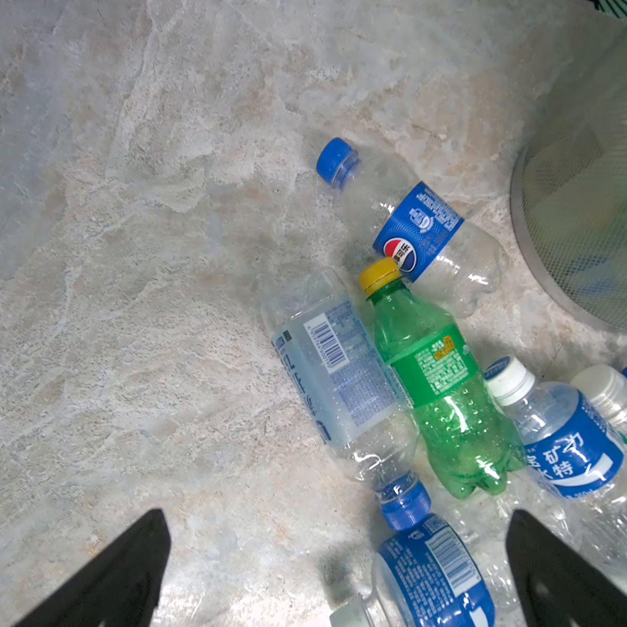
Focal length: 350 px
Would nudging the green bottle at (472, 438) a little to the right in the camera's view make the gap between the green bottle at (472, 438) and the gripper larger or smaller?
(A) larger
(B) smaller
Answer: (A)
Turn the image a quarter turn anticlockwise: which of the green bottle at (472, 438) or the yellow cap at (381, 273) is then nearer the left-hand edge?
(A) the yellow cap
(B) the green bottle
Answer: (A)
